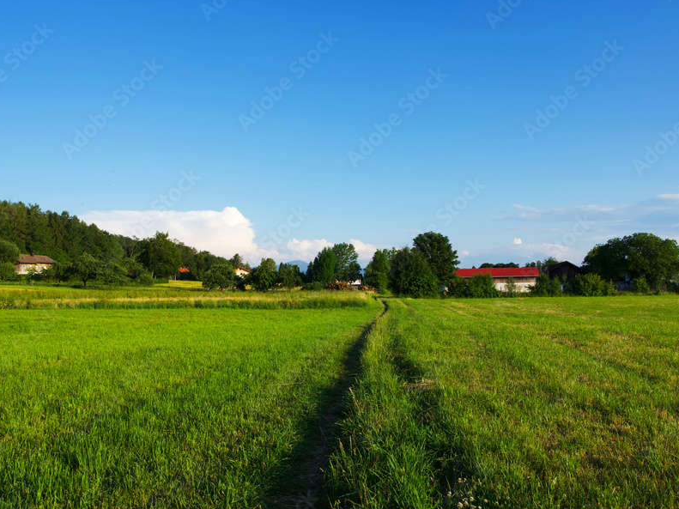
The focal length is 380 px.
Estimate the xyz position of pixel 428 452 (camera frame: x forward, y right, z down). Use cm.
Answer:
(433, 102, 226)

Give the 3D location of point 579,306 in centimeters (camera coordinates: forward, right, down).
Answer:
(3856, 2433, 536)

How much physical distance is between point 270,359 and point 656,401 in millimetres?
8492

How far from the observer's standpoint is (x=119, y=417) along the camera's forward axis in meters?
6.00

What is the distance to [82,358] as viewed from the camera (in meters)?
10.9

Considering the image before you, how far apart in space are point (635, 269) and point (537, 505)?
9739cm

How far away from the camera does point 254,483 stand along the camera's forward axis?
13.6ft

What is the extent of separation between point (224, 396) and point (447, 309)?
1228 inches

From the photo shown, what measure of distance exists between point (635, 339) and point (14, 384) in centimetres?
1757

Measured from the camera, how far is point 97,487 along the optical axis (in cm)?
393

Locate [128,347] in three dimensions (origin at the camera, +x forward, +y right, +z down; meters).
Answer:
(12.99, -7.23, 3.19)

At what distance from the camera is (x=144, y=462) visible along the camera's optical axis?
450 centimetres

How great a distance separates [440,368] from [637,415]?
3552mm

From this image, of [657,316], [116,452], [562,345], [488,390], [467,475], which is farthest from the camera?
[657,316]

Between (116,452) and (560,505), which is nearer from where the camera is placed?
(560,505)

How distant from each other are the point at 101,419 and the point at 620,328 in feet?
62.3

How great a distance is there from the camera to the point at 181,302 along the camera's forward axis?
129 ft

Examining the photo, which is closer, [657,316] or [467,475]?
[467,475]

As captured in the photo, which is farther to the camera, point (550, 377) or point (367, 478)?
point (550, 377)

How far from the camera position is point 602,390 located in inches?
256

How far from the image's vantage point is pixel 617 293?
2857 inches

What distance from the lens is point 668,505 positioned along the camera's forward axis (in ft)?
10.4

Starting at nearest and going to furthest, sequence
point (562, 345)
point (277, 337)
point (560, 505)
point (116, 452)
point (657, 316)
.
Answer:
point (560, 505)
point (116, 452)
point (562, 345)
point (277, 337)
point (657, 316)
